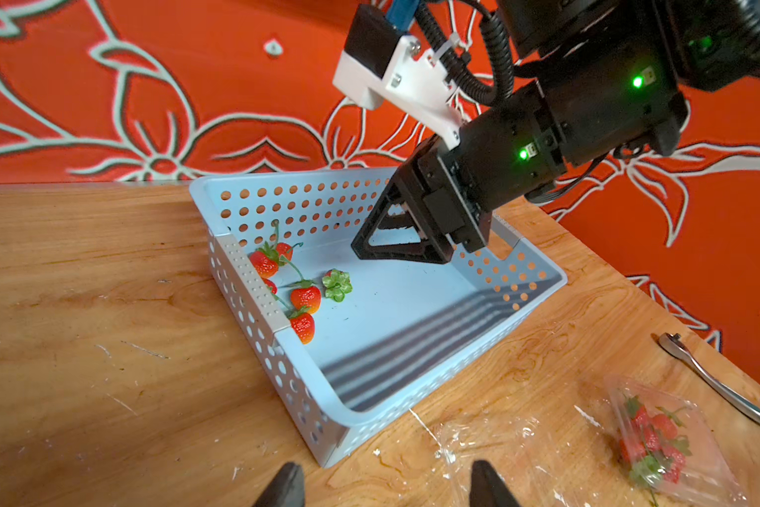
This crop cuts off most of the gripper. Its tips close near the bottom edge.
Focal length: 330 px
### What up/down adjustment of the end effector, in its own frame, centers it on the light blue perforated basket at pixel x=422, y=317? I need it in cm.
9.3 cm down.

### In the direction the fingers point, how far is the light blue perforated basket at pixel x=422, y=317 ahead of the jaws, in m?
0.233 m.

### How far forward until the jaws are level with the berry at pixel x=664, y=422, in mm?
156 mm.

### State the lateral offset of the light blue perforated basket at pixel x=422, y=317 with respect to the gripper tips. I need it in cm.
3.7 cm to the right.

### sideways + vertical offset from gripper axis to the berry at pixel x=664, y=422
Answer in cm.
25.2 cm to the right, 15.2 cm down.

